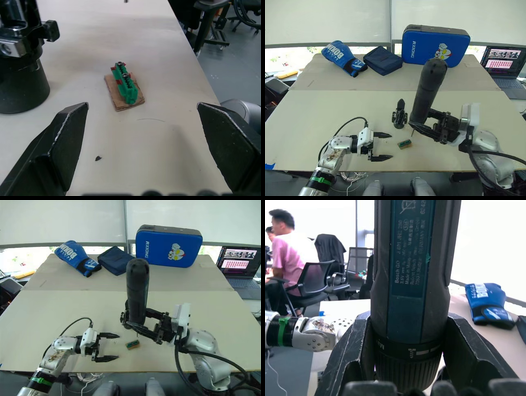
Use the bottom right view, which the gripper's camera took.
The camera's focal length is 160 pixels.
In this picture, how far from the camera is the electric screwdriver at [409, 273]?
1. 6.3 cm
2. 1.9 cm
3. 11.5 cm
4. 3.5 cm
1

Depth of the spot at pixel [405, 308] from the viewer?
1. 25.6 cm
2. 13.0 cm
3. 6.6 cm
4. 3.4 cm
3

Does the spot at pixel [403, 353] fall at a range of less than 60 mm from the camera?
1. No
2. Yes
1

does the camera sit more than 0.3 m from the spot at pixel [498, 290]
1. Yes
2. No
1

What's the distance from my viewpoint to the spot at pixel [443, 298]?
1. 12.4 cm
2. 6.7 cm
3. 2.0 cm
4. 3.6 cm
2

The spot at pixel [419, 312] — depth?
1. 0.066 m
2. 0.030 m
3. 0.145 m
1

